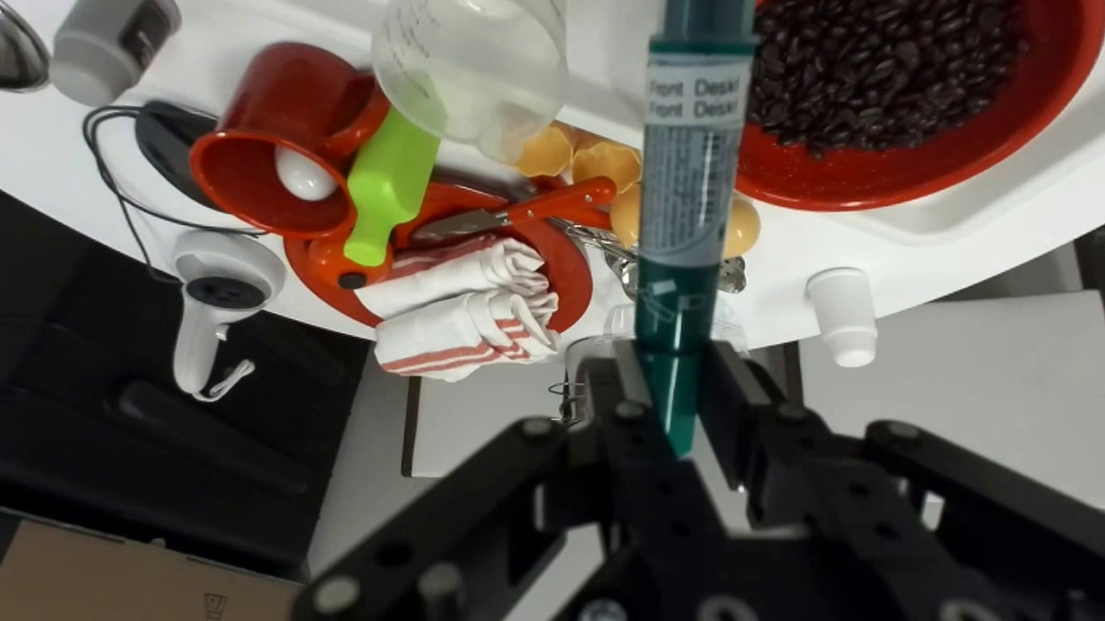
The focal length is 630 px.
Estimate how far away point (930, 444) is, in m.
0.116
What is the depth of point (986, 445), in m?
0.903
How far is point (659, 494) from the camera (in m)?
0.096
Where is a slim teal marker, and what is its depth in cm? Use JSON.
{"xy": [704, 46], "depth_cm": 12.2}
